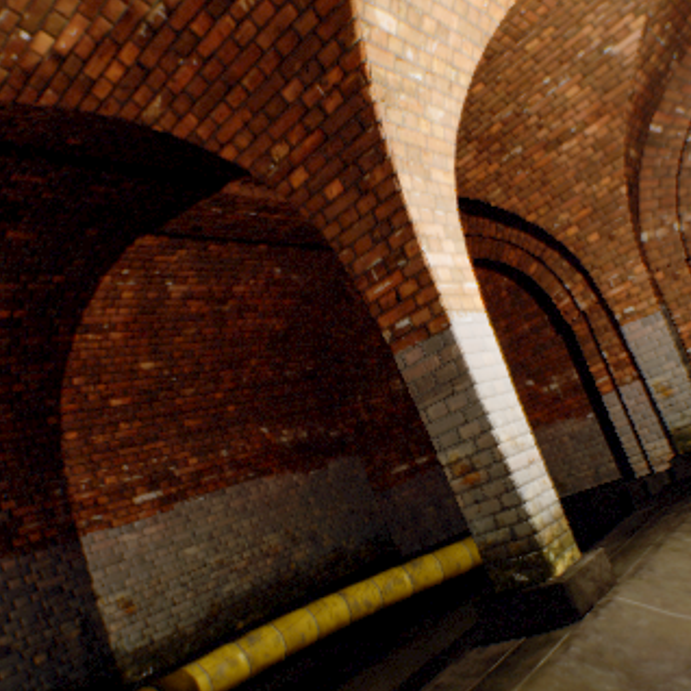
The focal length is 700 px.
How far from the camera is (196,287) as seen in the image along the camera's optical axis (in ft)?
27.4

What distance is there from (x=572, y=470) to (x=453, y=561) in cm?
219

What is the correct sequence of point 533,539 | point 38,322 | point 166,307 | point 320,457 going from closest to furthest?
1. point 533,539
2. point 38,322
3. point 166,307
4. point 320,457

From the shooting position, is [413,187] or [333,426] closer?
[413,187]

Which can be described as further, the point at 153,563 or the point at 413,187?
the point at 153,563

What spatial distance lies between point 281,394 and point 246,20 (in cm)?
632

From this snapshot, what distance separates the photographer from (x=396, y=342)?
4316mm

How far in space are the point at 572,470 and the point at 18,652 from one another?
6.89 metres

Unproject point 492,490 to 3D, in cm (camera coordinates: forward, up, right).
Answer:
(396, -87, 88)

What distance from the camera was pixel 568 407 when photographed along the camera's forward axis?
364 inches

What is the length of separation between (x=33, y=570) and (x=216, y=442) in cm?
272

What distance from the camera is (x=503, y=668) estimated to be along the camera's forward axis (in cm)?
327

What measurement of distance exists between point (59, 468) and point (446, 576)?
15.2ft

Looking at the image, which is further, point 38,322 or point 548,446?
point 548,446

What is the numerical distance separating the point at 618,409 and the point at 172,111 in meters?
6.15

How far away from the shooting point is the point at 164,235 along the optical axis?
7.48 metres

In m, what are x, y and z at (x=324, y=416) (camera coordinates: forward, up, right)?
(10.48, -1.14, -0.27)

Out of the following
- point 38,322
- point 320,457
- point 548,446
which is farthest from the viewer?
point 320,457

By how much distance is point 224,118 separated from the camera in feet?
14.7

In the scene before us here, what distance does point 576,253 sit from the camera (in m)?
7.99

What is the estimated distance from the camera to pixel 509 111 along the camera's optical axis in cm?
729

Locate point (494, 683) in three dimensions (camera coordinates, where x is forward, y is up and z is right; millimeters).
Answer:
(3096, -1630, 717)

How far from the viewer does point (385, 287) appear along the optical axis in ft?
14.2
